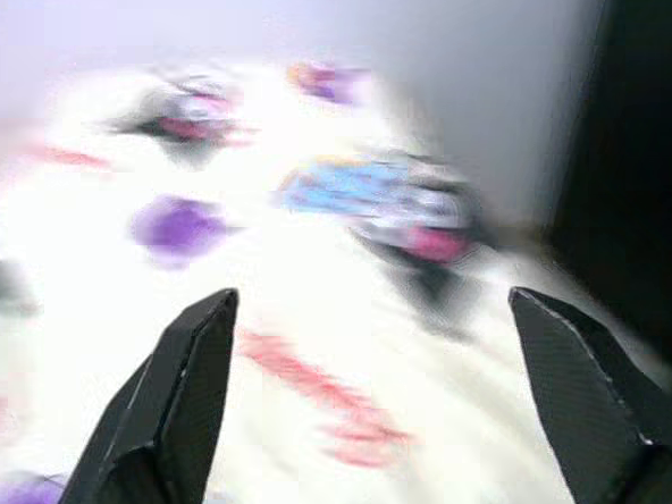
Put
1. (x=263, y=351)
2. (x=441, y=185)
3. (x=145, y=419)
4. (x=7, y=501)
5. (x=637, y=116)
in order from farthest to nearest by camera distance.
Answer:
1. (x=637, y=116)
2. (x=441, y=185)
3. (x=263, y=351)
4. (x=7, y=501)
5. (x=145, y=419)

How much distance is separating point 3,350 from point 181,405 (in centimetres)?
38.5

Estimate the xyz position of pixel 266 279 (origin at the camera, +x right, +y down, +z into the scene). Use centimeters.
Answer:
(-6.7, 2.6, 43.8)

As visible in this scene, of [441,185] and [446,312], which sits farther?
[441,185]

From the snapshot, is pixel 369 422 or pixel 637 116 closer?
pixel 369 422

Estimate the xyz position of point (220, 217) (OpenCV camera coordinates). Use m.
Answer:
(-0.137, -0.042, 0.541)

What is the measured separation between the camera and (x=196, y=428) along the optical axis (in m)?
0.081

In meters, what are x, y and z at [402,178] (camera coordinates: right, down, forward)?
(0.080, -0.089, 0.549)

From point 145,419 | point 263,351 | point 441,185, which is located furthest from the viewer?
point 441,185

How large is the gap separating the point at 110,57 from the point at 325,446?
0.833 metres

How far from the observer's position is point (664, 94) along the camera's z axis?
2.540ft

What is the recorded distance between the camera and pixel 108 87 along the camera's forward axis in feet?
2.786

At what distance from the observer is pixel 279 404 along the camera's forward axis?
32.3 cm

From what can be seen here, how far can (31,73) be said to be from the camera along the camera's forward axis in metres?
0.838

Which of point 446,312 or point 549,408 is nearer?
point 549,408

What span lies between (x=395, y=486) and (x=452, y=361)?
97 mm

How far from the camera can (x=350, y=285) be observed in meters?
0.414

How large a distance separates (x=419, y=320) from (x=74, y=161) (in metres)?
0.624

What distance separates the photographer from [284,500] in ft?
0.895

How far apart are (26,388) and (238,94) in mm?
629

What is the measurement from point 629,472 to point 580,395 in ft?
0.048

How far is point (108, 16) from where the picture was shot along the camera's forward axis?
800 mm

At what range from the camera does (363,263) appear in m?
0.435
